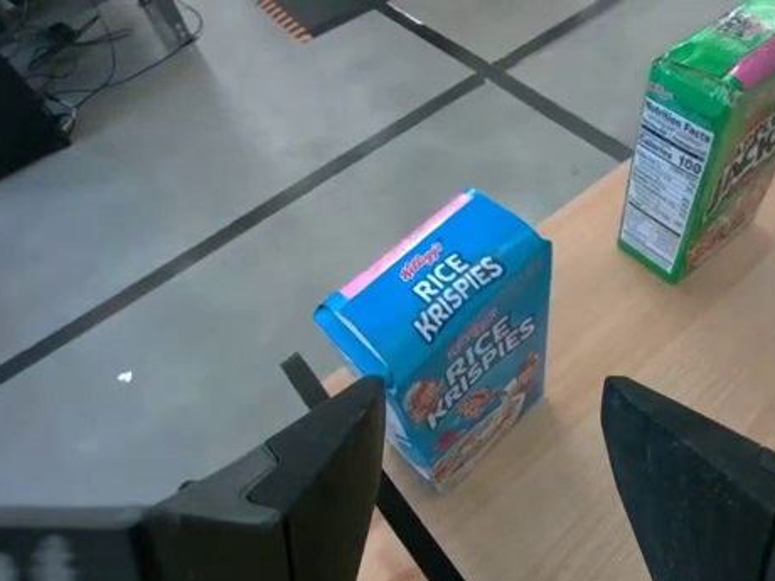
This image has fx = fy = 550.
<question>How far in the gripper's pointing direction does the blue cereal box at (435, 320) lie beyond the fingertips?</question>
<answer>Approx. 5.6 cm</answer>
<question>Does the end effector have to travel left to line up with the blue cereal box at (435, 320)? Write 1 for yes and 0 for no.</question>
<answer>1</answer>
